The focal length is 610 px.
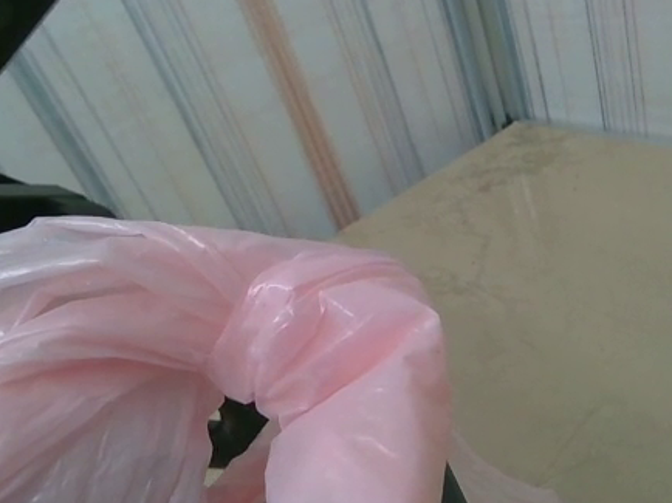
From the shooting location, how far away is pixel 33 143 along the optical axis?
1.897 ft

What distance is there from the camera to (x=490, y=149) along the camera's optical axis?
0.697 metres

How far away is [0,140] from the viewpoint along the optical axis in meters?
0.566

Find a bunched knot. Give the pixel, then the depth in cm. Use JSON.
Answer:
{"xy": [282, 325], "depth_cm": 10.0}

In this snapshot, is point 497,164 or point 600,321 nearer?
point 600,321

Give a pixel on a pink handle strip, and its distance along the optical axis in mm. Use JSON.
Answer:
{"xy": [352, 496], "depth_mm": 78}

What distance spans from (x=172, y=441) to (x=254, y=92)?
583 millimetres

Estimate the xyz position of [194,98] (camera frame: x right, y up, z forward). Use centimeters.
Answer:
(-14.2, 15.6, 63.0)

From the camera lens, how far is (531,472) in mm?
333

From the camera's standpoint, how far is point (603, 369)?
1.223 feet

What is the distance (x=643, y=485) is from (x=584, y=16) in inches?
19.57

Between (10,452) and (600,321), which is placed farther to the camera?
(600,321)

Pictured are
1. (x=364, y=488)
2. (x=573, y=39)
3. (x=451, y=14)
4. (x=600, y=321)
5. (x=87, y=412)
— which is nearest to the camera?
(x=364, y=488)

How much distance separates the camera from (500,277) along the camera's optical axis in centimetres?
49.0

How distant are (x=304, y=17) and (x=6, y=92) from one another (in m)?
0.295

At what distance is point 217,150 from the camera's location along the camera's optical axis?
0.656m

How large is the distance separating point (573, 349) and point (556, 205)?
0.192 meters

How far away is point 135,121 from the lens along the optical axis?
611 millimetres

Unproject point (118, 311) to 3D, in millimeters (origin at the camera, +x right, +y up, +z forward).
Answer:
(-37, -10, 107)
